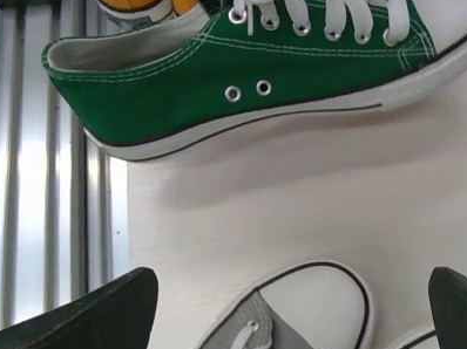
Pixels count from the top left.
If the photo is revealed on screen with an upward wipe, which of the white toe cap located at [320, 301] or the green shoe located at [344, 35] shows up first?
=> the white toe cap
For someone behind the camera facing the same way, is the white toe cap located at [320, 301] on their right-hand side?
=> yes
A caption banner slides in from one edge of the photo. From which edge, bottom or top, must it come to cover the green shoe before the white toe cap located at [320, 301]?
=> top
